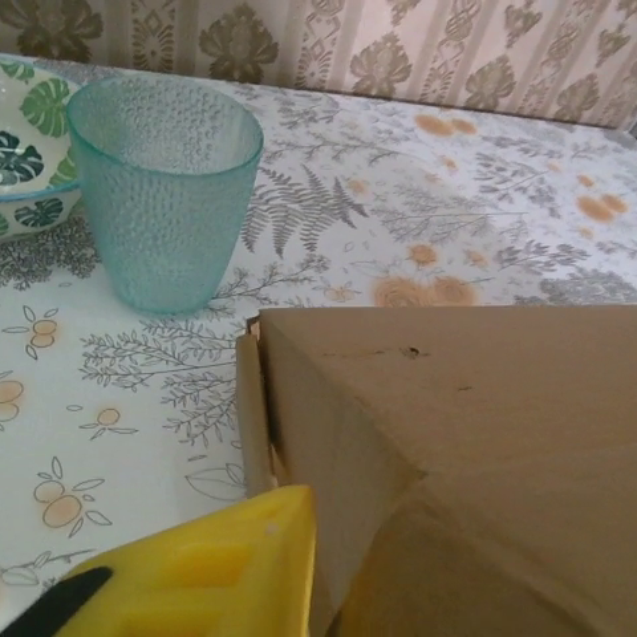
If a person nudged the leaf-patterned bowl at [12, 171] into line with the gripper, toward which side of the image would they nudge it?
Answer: Right
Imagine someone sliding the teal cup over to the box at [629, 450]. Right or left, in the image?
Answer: Right
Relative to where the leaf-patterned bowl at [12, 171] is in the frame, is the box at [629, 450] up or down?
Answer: Down
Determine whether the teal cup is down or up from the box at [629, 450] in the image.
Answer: Up
